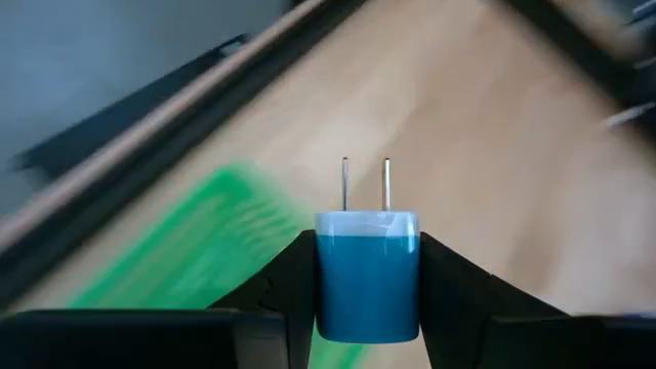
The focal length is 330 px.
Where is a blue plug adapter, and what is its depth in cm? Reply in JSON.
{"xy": [366, 272], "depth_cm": 8.5}
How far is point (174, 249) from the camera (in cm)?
19.4
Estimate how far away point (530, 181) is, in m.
0.319
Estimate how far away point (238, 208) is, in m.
0.215
